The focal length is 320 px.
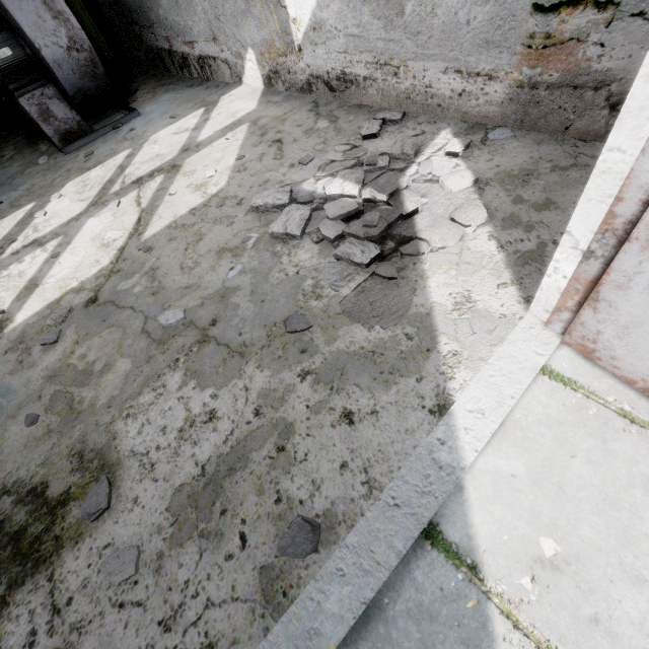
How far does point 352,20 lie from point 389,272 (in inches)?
116

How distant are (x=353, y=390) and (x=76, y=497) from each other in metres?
1.56

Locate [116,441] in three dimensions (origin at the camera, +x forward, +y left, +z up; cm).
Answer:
(186, 119, -67)

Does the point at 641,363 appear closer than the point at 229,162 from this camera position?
Yes

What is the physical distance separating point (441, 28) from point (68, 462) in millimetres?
4212

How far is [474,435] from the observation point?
4.85 ft

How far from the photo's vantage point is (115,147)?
478cm

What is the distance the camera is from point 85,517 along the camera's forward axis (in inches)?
63.6

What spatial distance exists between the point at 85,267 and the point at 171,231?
2.80ft

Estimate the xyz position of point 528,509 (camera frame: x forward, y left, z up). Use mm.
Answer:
(1360, -857, -776)

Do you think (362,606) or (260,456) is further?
(260,456)

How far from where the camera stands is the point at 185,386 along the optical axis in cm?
198

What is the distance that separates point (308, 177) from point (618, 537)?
3.18 m

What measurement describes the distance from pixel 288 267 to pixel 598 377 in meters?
1.95

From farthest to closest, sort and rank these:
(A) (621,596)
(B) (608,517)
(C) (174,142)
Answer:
(C) (174,142) > (B) (608,517) > (A) (621,596)

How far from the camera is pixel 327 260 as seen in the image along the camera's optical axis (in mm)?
2379

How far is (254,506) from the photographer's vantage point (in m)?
1.50

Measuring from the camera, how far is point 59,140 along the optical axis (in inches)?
199

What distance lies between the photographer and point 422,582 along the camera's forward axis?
1296 mm

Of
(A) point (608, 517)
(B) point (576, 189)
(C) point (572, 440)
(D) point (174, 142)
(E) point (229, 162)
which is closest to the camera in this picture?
(A) point (608, 517)

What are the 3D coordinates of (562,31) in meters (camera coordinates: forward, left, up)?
(2.26, -1.65, 2.04)

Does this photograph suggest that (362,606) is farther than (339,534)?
No

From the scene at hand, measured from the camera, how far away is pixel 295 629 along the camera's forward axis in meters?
1.22
